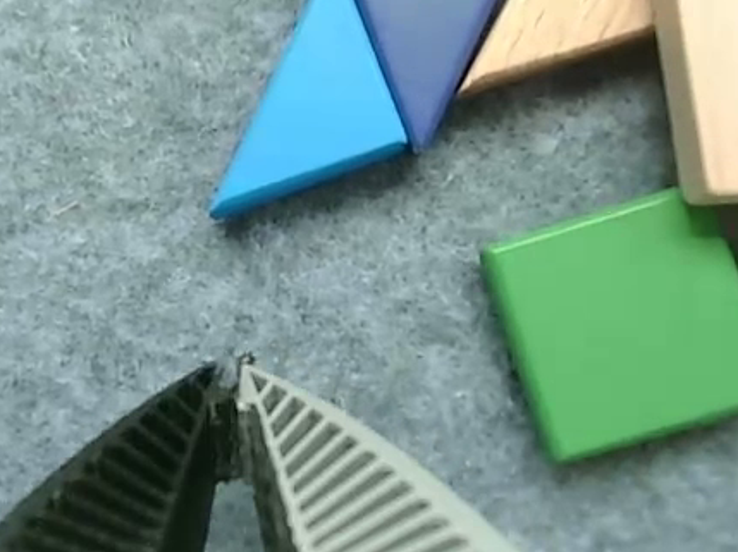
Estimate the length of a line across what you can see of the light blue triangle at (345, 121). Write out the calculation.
True size ≈ 2.4 cm
Edge pixels: (268, 84), (402, 148)
Size in the image = √((402 - 268)² + (148 - 84)²) = 148 px
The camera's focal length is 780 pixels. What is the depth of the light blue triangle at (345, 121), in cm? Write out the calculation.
Distance from the camera = focal length × true size / size in the image = 780 × 2.4 / 148 = 12.6 cm
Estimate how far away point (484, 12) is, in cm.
12.4
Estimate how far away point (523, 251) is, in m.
0.120
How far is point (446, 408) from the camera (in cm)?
13.0
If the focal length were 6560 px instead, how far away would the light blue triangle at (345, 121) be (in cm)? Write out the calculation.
Distance from the camera = focal length × true size / size in the image = 6560 × 2.4 / 148 = 106.4 cm
